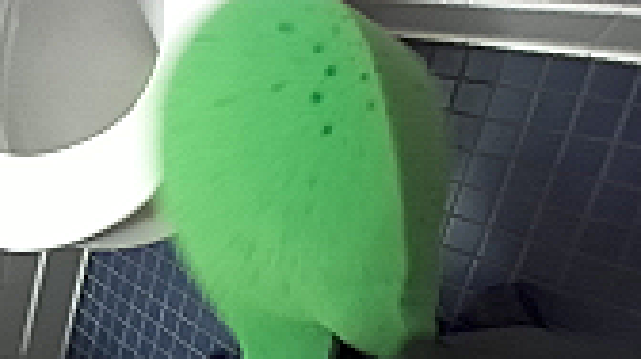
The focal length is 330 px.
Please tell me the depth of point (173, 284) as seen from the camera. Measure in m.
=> Roughly 0.769 m from the viewpoint.
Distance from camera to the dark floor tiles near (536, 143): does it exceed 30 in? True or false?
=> false
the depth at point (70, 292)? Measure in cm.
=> 90.2 cm.
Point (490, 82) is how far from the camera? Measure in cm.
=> Approximately 49.6 cm.
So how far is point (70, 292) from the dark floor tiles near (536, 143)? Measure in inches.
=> About 44.3 in, straight-line.
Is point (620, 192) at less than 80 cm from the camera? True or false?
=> true
